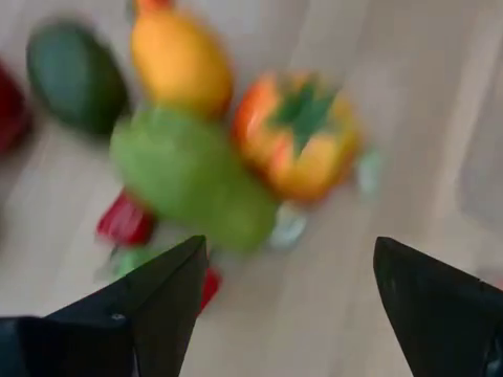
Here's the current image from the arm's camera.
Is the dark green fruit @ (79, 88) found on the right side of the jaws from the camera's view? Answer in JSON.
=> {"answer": false}
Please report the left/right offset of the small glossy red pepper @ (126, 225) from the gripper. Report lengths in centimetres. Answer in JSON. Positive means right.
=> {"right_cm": -9.3}
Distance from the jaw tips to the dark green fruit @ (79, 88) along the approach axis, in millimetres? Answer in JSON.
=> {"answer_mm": 103}
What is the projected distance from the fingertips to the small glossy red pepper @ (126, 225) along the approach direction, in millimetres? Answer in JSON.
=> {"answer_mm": 88}
